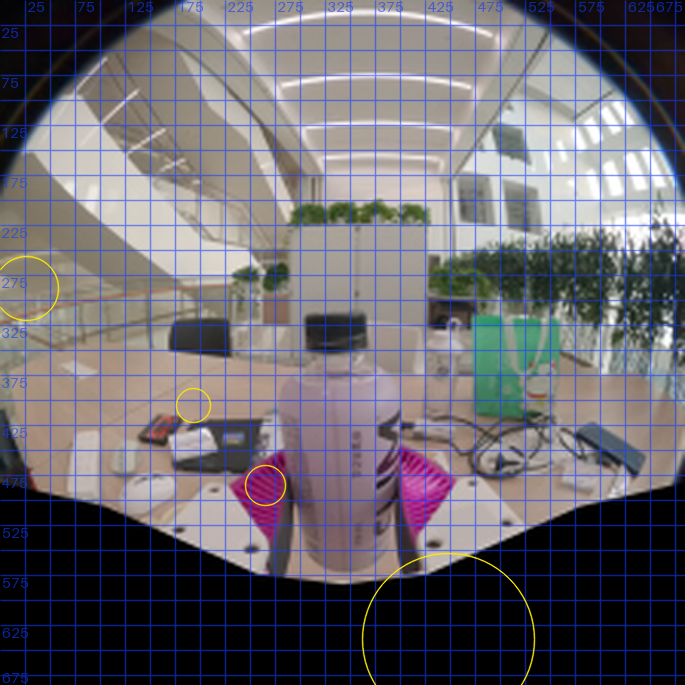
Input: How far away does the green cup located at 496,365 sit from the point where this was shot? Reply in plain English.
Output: Roughly 22.5 in from the viewpoint.
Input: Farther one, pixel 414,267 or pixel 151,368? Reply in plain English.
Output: Pixel 414,267.
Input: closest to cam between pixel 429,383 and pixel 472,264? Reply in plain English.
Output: Looks like pixel 429,383.
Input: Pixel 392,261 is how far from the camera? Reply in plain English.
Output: 110.6 in from the camera.
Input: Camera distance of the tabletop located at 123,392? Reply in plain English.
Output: The depth is 25.3 in.
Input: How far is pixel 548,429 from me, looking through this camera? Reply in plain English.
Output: 17.7 in, roughly.
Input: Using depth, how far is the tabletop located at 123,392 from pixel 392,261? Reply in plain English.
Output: About 107.0 in.
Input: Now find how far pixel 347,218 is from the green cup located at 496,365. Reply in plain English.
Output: I'd say 108.6 in.
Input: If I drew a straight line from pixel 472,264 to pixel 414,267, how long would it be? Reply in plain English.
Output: It comes to 89.9 in.
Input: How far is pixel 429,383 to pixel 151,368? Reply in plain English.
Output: It comes to 42.5 in.
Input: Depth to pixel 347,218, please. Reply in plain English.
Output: That's 113.2 in.
